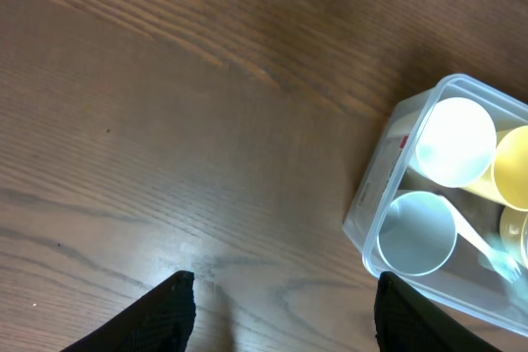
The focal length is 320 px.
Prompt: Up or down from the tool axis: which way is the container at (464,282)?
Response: Shift down.

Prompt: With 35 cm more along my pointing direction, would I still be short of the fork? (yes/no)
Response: no

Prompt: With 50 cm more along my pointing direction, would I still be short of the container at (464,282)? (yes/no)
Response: no

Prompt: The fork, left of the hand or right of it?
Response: Right, no doubt.

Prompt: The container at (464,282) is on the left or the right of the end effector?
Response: Right, as far as I can tell.

